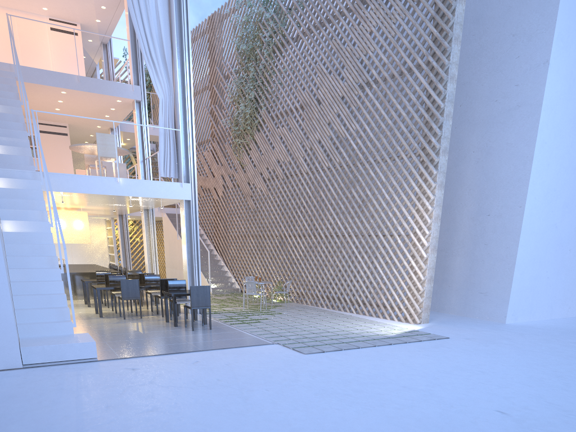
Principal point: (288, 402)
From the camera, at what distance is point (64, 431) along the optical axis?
2.05 meters

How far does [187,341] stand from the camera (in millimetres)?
3915

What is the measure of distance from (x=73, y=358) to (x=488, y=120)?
4.91 meters

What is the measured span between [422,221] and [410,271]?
1.66 ft

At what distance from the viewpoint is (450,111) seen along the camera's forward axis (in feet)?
14.5

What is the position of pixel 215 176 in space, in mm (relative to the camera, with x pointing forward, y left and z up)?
(7830, 1223, 3819)

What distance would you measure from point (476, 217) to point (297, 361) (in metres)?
3.39

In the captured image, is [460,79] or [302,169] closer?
[460,79]

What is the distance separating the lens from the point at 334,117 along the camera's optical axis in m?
5.40

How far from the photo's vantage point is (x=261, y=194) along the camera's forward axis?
685 cm

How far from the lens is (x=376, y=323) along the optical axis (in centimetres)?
500

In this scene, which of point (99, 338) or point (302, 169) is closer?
point (99, 338)

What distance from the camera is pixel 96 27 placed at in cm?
675

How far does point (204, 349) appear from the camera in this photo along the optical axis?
3618 millimetres

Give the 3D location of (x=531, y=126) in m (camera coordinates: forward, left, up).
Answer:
(4.62, -2.43, 2.75)

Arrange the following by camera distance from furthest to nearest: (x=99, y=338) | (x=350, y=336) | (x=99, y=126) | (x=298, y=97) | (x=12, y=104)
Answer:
(x=99, y=126) > (x=298, y=97) > (x=12, y=104) > (x=350, y=336) > (x=99, y=338)

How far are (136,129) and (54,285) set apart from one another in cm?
378

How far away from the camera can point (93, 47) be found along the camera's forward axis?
24.4ft

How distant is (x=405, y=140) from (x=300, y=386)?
341 cm

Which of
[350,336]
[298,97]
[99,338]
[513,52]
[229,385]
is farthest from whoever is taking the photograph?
[298,97]

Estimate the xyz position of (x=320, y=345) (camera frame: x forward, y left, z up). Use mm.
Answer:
(3866, -275, 471)

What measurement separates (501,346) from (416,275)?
4.55 ft

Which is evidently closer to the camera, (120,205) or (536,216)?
(536,216)
